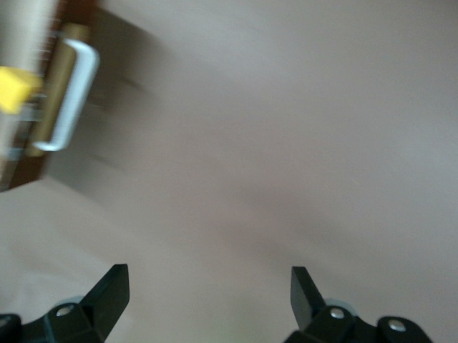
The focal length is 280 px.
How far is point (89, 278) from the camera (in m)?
0.639
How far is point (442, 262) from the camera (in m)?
0.511
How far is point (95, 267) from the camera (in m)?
0.631
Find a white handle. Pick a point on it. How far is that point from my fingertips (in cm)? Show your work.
Where the fingertips would meet: at (212, 273), depth ≈ 16.4 cm
White handle: at (86, 63), depth ≈ 37.7 cm
Forward = object depth − fingertip depth = 37.7 − 16.4 = 21.3 cm
Right of the fingertips ≈ -18.7 cm
Down from the fingertips ≈ -20.9 cm
Straight-line distance = √(forward² + right² + down²) = √(21.3² + (-18.7)² + (-20.9)²) = 35.2 cm
